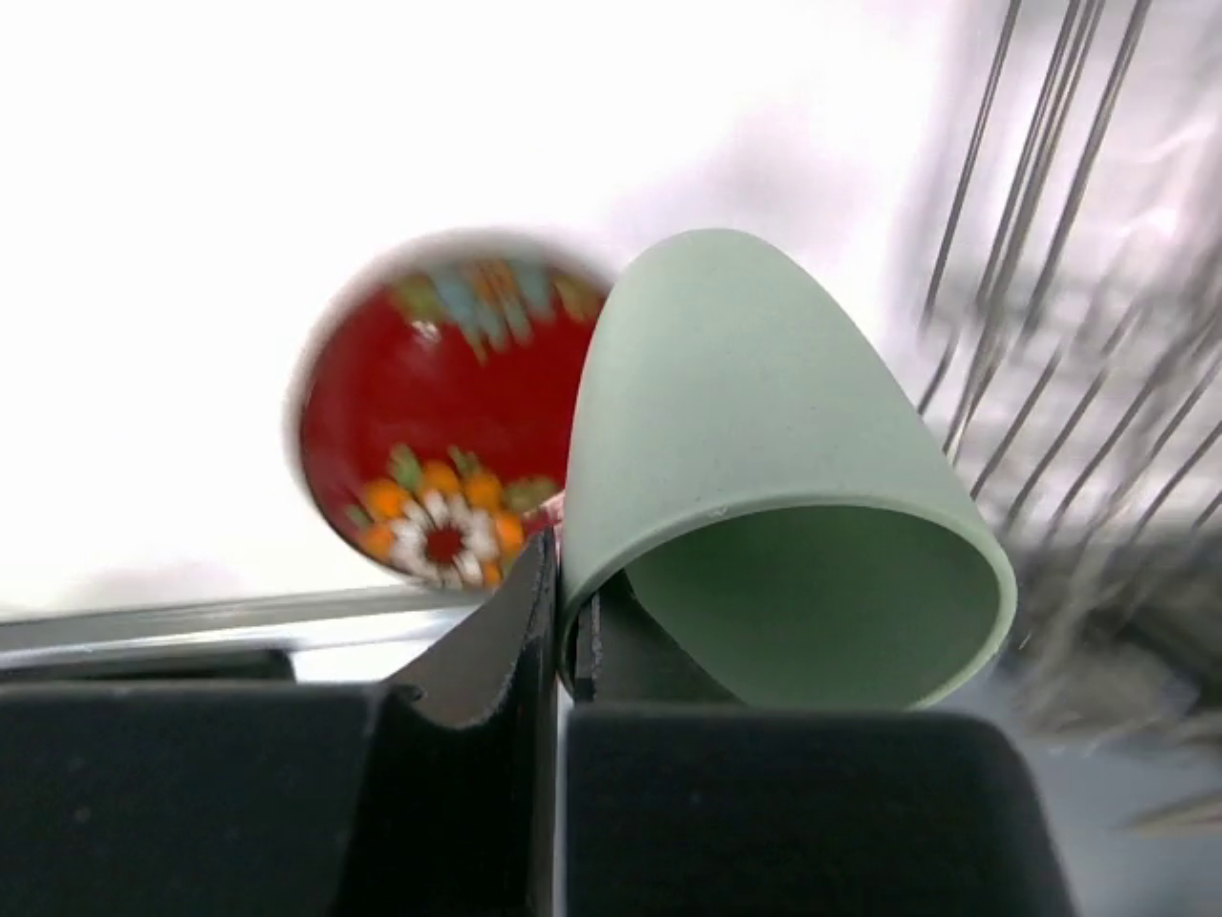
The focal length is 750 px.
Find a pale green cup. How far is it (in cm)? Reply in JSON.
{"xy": [762, 476], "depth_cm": 11.6}
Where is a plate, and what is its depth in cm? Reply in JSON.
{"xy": [430, 430], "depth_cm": 32.9}
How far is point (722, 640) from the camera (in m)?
0.170
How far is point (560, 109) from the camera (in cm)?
28.9
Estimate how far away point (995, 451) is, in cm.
40.0
